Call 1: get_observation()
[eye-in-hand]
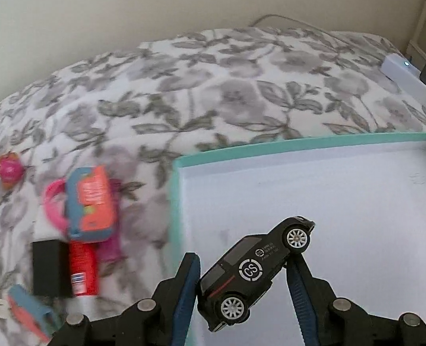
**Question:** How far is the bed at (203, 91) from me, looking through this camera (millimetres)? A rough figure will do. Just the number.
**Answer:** 282

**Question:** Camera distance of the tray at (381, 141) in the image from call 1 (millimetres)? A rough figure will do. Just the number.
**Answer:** 199

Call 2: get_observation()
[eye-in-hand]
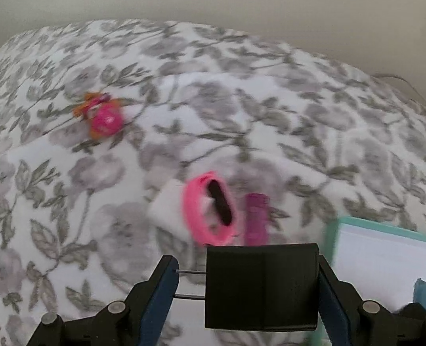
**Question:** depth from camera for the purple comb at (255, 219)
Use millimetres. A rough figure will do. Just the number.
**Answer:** 212

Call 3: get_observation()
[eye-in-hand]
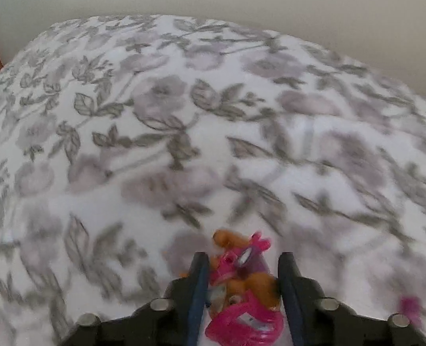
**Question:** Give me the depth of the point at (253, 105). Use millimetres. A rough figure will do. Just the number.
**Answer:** 236

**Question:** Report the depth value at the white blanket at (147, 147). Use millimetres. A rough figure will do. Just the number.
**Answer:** 218

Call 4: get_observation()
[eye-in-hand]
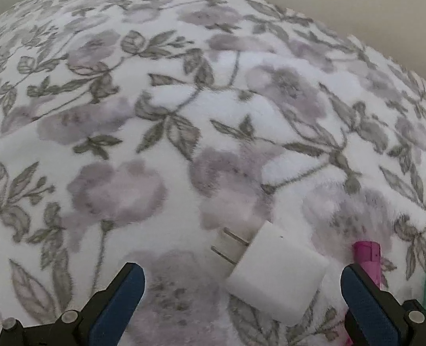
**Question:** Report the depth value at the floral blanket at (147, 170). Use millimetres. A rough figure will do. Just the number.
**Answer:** 155

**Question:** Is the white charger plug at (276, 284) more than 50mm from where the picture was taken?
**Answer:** yep

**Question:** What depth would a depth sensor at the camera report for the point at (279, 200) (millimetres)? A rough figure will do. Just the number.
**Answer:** 150

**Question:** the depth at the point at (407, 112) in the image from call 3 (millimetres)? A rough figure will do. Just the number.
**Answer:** 233

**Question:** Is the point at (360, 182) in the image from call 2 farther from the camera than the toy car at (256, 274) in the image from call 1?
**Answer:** yep

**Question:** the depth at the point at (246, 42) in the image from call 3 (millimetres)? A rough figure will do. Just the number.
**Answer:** 300

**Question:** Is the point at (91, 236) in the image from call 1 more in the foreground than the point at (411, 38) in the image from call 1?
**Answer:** yep

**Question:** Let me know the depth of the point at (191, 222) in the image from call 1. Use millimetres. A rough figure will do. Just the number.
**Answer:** 200

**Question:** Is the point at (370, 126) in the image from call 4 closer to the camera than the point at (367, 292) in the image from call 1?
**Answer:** nope

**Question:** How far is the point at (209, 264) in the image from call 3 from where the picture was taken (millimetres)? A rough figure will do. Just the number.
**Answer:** 114

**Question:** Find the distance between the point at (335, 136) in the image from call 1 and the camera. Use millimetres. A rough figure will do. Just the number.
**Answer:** 196

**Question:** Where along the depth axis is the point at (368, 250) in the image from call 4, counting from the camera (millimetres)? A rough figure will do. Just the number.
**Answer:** 129

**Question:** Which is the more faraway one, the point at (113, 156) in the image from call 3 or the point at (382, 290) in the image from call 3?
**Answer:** point at (113, 156) in the image from call 3

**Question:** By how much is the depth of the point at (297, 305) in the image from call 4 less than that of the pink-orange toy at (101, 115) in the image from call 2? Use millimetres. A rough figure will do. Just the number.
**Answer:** 137

